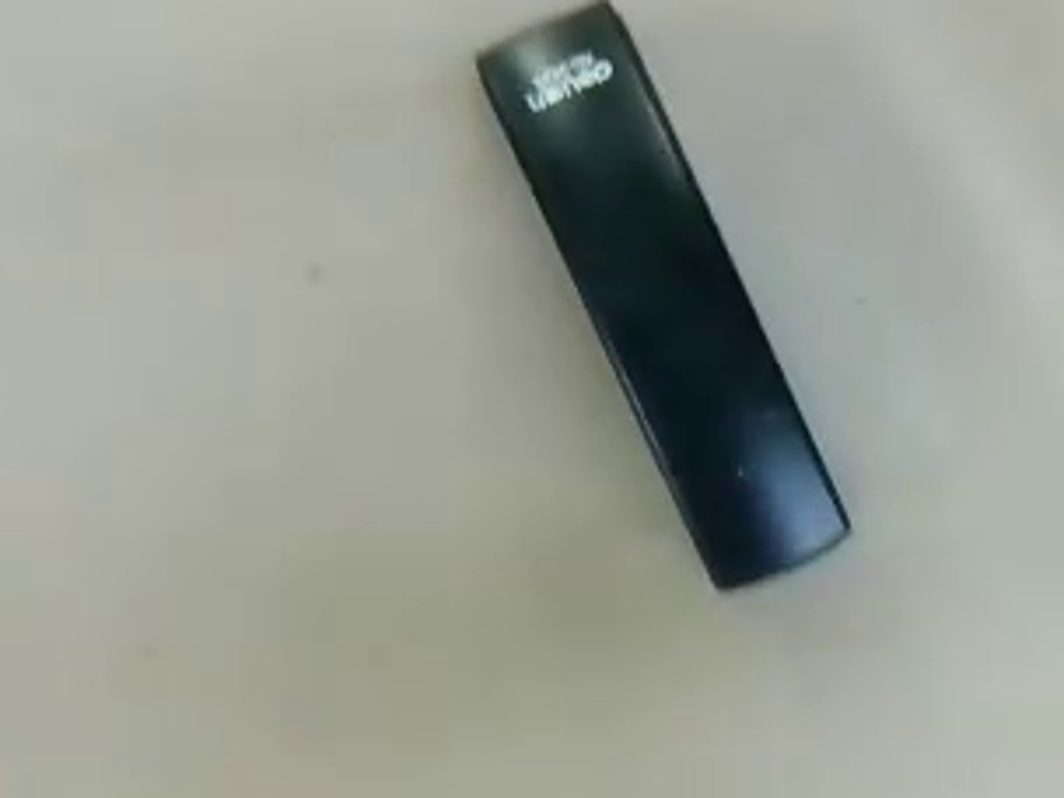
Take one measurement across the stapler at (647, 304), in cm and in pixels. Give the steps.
Real span ~ 3.1 cm
Opposite edges: (596, 328), (733, 265)
Span in pixels = sqrt((733 - 596)**2 + (328 - 265)**2) = 151 px
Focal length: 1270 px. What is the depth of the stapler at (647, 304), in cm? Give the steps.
Depth = focal length * real span / span in pixels = 1270 * 3.1 / 151 = 26.1 cm
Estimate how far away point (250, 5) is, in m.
0.26
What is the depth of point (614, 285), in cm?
25.4
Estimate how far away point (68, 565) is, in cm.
25.6
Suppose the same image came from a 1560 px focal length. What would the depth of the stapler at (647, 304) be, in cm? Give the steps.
Depth = focal length * real span / span in pixels = 1560 * 3.1 / 151 = 32.0 cm
